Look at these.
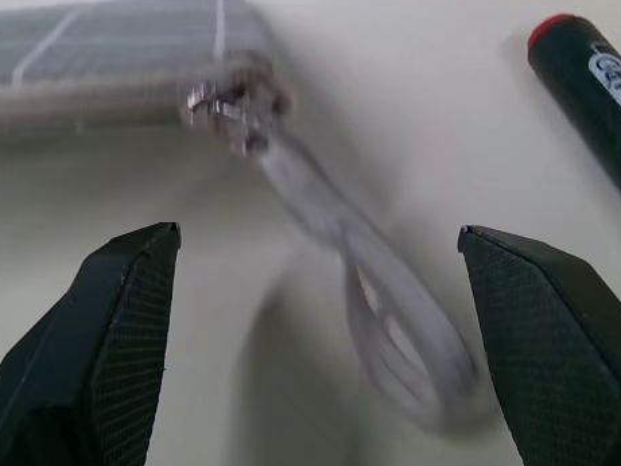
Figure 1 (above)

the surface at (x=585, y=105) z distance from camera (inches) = 5.6
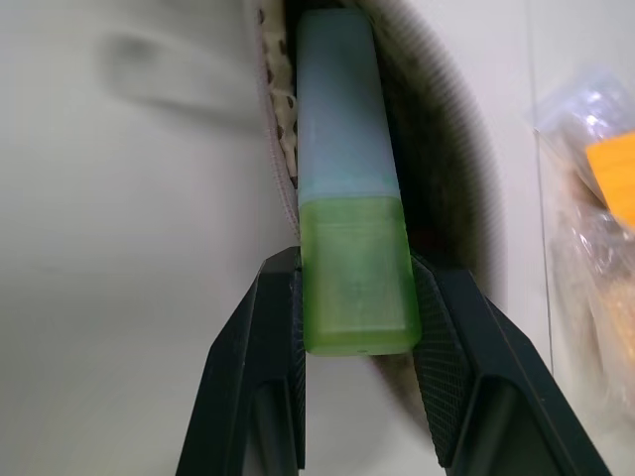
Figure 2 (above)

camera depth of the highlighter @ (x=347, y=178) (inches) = 3.6
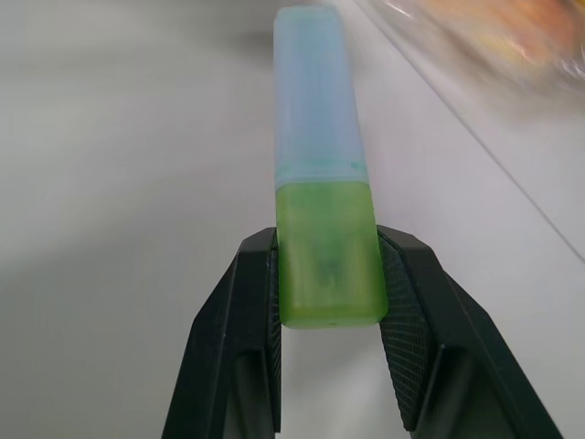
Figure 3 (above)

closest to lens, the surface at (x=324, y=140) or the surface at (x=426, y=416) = surface at (x=426, y=416)
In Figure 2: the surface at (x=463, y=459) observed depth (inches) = 2.6
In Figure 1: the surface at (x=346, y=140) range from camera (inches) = 5.5
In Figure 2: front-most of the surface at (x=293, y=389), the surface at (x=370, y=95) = surface at (x=293, y=389)
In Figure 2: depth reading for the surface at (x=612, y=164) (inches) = 11.5
